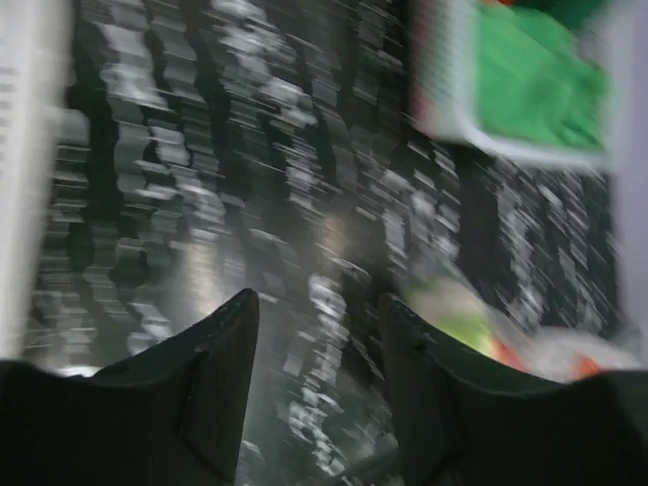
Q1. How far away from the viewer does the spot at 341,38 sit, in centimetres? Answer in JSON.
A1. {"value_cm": 40}

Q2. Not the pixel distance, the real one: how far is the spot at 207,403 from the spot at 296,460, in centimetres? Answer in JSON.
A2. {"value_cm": 36}

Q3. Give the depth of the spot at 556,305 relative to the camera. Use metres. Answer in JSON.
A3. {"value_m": 0.58}

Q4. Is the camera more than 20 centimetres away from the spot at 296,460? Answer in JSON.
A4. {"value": true}

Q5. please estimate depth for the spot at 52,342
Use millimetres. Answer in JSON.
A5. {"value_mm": 289}

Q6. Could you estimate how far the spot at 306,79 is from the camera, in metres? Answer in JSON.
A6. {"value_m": 0.38}

